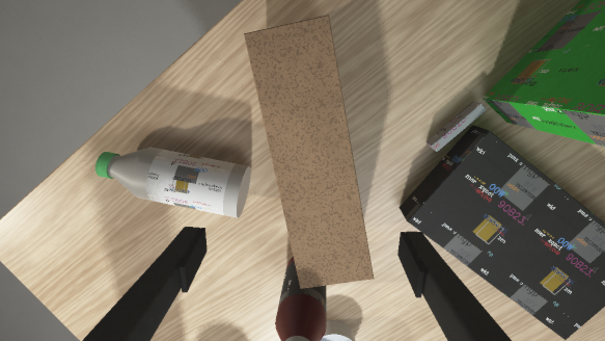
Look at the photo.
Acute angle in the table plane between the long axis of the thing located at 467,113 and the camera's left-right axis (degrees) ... 44
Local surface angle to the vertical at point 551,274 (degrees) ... 90
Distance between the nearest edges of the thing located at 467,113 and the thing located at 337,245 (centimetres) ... 9.0
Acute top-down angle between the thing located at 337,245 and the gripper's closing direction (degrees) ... 78
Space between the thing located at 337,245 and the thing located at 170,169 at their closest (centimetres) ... 4.6
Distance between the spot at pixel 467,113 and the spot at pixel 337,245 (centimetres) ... 20.3
